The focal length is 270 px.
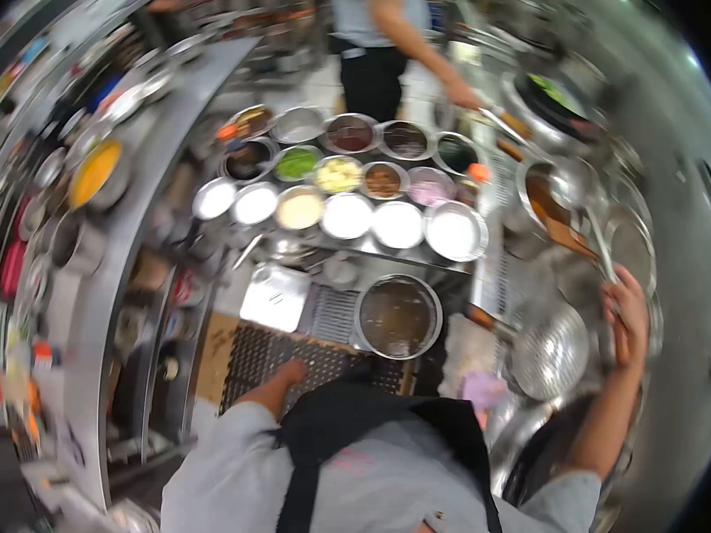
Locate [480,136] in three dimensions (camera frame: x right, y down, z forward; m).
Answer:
(0.414, -0.423, 0.756)

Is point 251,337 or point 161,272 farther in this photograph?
point 251,337

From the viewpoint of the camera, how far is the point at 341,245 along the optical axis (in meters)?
0.738

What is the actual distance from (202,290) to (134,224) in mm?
564

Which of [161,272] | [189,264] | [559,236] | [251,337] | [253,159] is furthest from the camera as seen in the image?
[251,337]

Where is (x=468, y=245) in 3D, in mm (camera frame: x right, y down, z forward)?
(266, -51, 605)

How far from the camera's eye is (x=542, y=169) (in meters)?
0.534

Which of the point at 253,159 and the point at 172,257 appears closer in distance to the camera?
the point at 253,159

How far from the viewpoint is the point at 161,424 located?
987 millimetres

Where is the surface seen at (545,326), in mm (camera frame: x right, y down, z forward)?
(522, 159, 599)

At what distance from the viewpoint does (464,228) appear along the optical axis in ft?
2.024

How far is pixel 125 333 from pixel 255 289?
0.575 meters

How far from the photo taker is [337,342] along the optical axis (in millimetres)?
1282

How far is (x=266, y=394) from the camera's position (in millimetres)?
466

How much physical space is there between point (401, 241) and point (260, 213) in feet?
1.138

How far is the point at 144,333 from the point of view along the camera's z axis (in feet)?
2.485

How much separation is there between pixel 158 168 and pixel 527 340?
112.3cm

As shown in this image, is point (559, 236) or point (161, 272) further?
point (161, 272)

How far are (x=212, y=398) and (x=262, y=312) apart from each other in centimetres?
65.3

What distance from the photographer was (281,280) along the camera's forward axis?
106.1 centimetres

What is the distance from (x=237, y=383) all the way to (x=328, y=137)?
3.897 ft

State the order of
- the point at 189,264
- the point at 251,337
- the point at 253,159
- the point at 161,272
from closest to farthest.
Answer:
the point at 253,159 < the point at 161,272 < the point at 189,264 < the point at 251,337

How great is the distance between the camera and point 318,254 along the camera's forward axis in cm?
98.3
